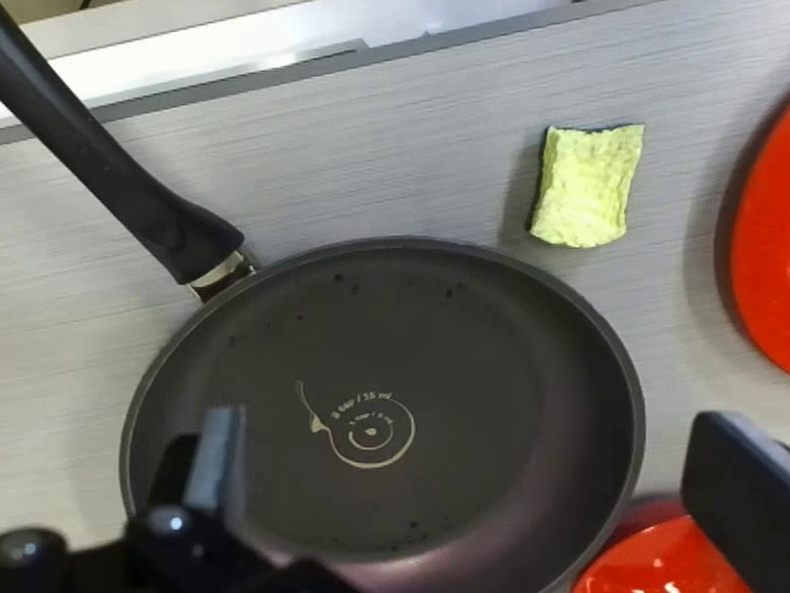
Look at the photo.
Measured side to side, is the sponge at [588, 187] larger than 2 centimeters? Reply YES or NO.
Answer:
YES
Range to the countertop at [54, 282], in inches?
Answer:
That's 18.9 inches.
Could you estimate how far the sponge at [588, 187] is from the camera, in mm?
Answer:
Looks like 445 millimeters.
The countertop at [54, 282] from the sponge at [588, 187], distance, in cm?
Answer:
My estimate is 30.9 centimeters.
